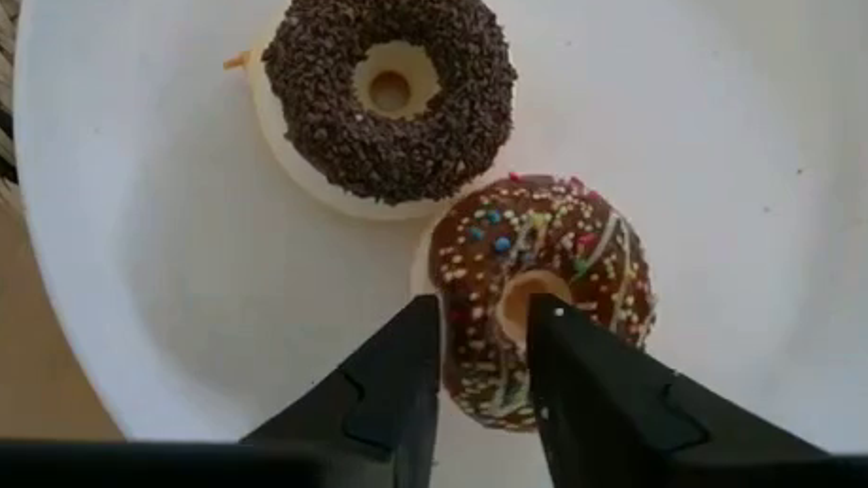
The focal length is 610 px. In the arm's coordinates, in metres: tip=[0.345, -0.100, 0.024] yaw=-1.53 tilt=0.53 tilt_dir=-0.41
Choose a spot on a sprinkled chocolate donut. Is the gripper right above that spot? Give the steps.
Sprinkled chocolate donut: pixel (583, 241)
Where the gripper would land: (466, 323)
Gap right in the image: about 0.019 m
Gap up in the image: about 0.014 m
Image right, in the arm's axes = (cos(yaw), sin(yaw)) = (cos(-1.53), sin(-1.53)) = (0.041, -0.999)
Image up, in the arm's axes = (-sin(yaw), cos(yaw)) = (0.999, 0.041)
Move = gap right * image right + gap up * image up = 0.019 * (0.041, -0.999) + 0.014 * (0.999, 0.041) = (0.015, -0.018) m
New position = tip + move = (0.345, -0.100) + (0.015, -0.018) = (0.360, -0.118) m
Length of the move = sqrt(0.015^2 + (-0.018)^2) = 0.023 m
Lined up (within 0.02 m)? 0.023 >= 0.02, so no
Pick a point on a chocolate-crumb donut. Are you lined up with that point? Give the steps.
Chocolate-crumb donut: pixel (388, 78)
Where the gripper would land: (466, 323)
Gap right in the image: about -0.014 m
Gap up in the image: about 0.044 m
Image right, in the arm's axes = (cos(yaw), sin(yaw)) = (cos(-1.53), sin(-1.53)) = (0.041, -0.999)
Image up, in the arm's axes = (-sin(yaw), cos(yaw)) = (0.999, 0.041)
Move = gap right * image right + gap up * image up = -0.014 * (0.041, -0.999) + 0.044 * (0.999, 0.041) = (0.043, 0.016) m
New position = tip + move = (0.345, -0.100) + (0.043, 0.016) = (0.388, -0.084) m
Length of the move = sqrt(0.043^2 + 0.016^2) = 0.046 m
Lined up (within 0.02 m)? 0.046 >= 0.02, so no
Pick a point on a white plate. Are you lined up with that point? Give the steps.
White plate: pixel (140, 154)
Where the gripper would land: (466, 323)
Gap right in the image: about -0.058 m
Gap up in the image: about 0.029 m
Image right, in the arm's axes = (cos(yaw), sin(yaw)) = (cos(-1.53), sin(-1.53)) = (0.041, -0.999)
Image up, in the arm's axes = (-sin(yaw), cos(yaw)) = (0.999, 0.041)
Move = gap right * image right + gap up * image up = -0.058 * (0.041, -0.999) + 0.029 * (0.999, 0.041) = (0.027, 0.059) m
New position = tip + move = (0.345, -0.100) + (0.027, 0.059) = (0.372, -0.041) m
Length of the move = sqrt(0.027^2 + 0.059^2) = 0.065 m
Lined up (within 0.02 m)? 0.065 >= 0.02, so no
